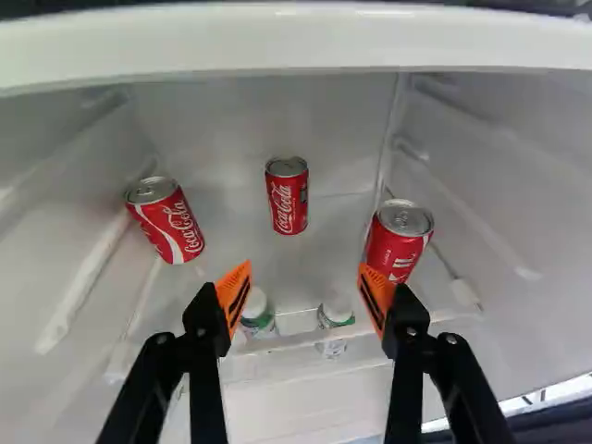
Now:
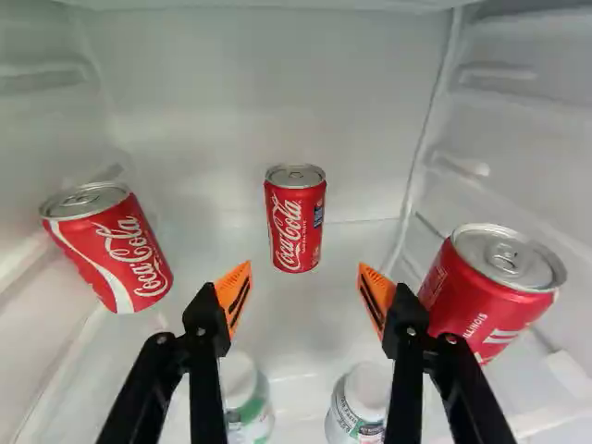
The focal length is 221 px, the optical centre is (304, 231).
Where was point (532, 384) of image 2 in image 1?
[439, 299]
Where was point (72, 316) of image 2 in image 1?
[145, 266]
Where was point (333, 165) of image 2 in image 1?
[317, 151]
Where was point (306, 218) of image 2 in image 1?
[295, 197]
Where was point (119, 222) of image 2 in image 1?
[175, 204]
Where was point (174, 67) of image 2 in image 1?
[192, 84]
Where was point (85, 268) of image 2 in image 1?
[155, 235]
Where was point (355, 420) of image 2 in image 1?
[329, 322]
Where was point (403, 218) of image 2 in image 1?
[376, 191]
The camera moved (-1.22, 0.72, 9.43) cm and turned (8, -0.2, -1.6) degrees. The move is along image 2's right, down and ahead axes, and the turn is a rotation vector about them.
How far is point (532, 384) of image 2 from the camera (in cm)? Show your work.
Match in image 1: (439, 299)
Lens distortion: too large to triangulate
Estimated depth ≈ 16.6 cm
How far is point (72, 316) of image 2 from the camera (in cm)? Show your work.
Match in image 1: (145, 266)
Lens distortion: too large to triangulate
Estimated depth ≈ 17.7 cm
